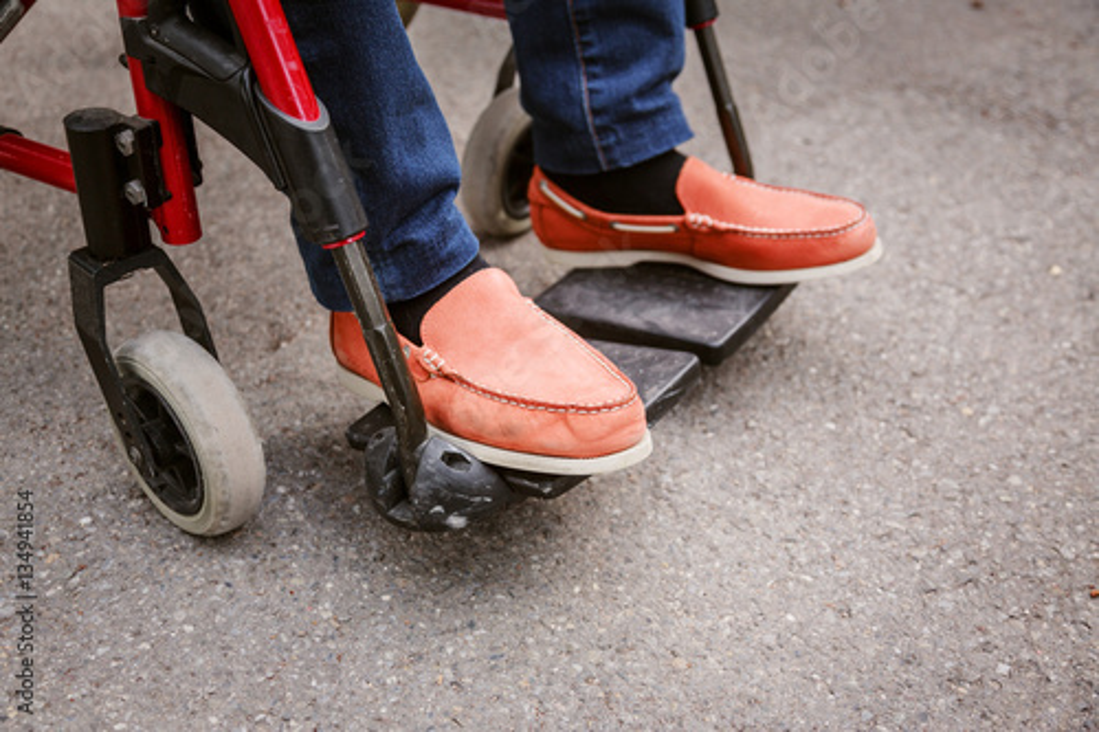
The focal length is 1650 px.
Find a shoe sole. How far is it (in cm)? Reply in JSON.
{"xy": [711, 267], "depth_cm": 125.4}
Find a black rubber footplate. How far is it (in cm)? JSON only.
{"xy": [629, 359], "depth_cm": 115.8}
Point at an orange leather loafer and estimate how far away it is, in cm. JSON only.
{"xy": [715, 229], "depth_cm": 122.7}
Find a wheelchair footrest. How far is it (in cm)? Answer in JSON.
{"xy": [662, 308], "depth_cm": 124.0}
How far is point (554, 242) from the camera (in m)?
1.298
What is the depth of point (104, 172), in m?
1.021
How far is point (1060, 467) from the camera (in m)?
1.180
